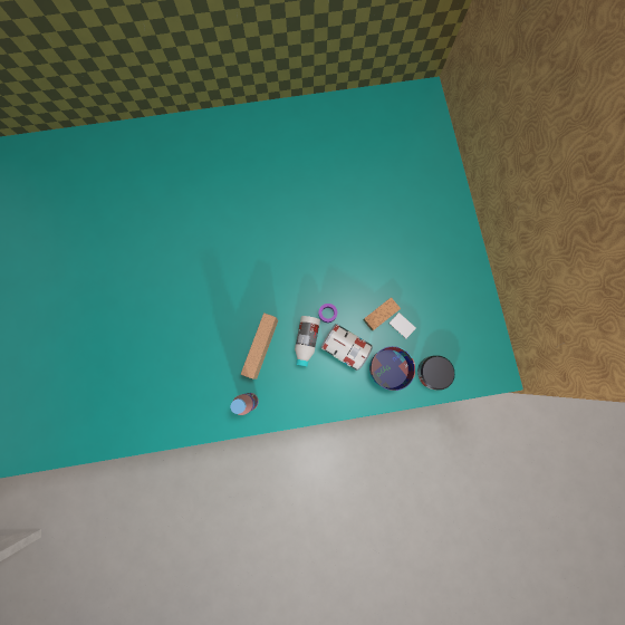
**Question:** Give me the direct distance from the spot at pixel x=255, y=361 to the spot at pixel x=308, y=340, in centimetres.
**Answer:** 13.8 cm.

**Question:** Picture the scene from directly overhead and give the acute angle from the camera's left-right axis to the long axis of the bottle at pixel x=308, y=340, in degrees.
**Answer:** 79 deg.

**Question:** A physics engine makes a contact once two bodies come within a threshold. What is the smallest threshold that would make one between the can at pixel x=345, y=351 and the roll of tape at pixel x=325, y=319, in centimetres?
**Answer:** 1.4 cm.

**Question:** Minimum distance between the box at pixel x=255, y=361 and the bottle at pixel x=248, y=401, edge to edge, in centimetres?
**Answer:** 3.7 cm.

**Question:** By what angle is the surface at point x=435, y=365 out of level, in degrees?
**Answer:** 0 deg.

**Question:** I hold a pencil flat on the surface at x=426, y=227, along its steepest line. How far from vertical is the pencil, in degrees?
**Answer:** 90 deg.

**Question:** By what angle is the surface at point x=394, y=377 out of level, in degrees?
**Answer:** 0 deg.

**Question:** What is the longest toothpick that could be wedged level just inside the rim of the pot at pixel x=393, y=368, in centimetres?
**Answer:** 10.2 cm.

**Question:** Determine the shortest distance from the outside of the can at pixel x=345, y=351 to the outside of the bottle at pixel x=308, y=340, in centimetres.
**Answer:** 1.4 cm.

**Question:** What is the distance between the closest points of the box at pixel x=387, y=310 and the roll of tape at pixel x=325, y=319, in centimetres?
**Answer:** 6.9 cm.

